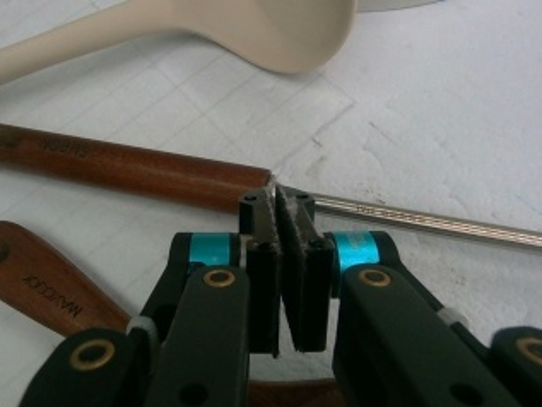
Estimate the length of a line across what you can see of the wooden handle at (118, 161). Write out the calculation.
Real size ≈ 1.6 cm
Edges: (114, 188), (121, 146)
Size in the image = sqrt((121 - 114)^2 + (188 - 146)^2) = 43 px
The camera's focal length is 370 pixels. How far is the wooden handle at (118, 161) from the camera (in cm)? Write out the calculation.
Depth = focal length * real size / size in the image = 370 * 1.6 / 43 = 13.8 cm
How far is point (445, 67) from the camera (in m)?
0.15
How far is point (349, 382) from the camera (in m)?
0.07
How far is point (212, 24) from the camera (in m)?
0.16
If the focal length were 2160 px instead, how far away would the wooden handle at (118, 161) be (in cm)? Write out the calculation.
Depth = focal length * real size / size in the image = 2160 * 1.6 / 43 = 80.4 cm
